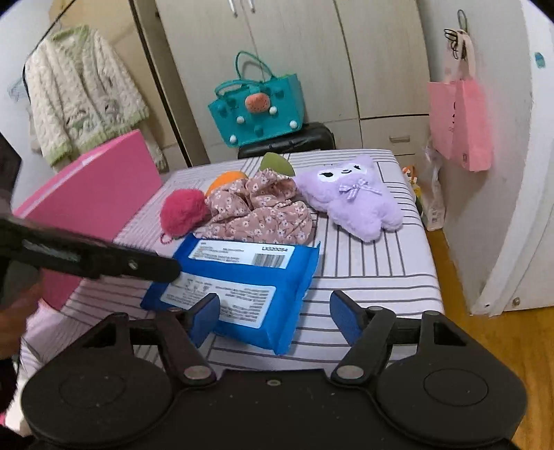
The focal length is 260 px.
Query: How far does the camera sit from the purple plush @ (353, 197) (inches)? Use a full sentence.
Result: From the lens, the purple plush @ (353, 197) is about 7.4 inches away.
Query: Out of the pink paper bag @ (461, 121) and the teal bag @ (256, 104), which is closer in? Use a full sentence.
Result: Between the teal bag @ (256, 104) and the pink paper bag @ (461, 121), the nearer to the camera turns out to be the pink paper bag.
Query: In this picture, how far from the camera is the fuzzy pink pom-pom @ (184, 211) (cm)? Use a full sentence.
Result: The fuzzy pink pom-pom @ (184, 211) sits 24.6 centimeters from the camera.
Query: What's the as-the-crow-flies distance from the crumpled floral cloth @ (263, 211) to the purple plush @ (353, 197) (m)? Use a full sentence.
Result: As the crow flies, the crumpled floral cloth @ (263, 211) to the purple plush @ (353, 197) is 0.072 meters.
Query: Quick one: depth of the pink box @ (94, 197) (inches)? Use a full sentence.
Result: The distance between the lens and the pink box @ (94, 197) is 10.5 inches.
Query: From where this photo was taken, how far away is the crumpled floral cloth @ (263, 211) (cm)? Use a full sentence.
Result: Measured from the camera, the crumpled floral cloth @ (263, 211) is 20.7 centimeters away.
